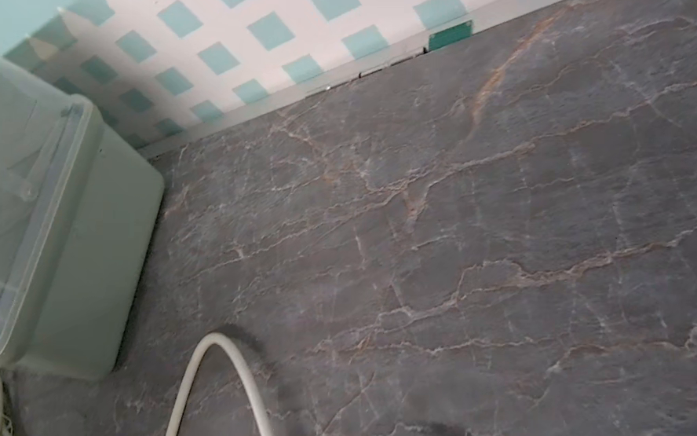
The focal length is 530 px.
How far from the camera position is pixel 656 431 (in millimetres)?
245

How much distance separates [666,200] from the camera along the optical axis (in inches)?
11.08

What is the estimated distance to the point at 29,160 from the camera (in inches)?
14.24

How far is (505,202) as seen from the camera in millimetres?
318

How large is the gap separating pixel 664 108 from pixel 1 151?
1.331ft

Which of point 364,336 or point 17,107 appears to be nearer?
point 364,336

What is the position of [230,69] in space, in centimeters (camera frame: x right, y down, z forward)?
(-11.3, -13.0, 48.3)

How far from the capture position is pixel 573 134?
12.47 inches

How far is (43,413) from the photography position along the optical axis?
0.446 m

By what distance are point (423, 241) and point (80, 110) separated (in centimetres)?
28.3

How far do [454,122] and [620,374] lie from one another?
16.1 cm

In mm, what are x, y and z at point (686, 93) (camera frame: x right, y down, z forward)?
(152, -55, 299)

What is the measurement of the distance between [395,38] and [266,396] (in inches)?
10.96

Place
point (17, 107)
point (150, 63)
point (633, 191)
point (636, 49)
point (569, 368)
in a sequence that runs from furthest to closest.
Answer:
1. point (150, 63)
2. point (17, 107)
3. point (636, 49)
4. point (633, 191)
5. point (569, 368)

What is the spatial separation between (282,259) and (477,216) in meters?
0.134

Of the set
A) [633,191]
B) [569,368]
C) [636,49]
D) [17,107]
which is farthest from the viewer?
[17,107]

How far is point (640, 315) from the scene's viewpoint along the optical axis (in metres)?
0.265

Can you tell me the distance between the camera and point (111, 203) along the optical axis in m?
0.418

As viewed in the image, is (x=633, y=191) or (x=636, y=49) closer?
(x=633, y=191)

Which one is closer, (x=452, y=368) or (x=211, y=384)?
(x=452, y=368)

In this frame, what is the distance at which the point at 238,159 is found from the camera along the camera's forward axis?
453mm

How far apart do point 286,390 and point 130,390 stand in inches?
6.14

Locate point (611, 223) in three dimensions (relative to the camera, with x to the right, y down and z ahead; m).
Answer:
(0.117, 0.003, 0.287)
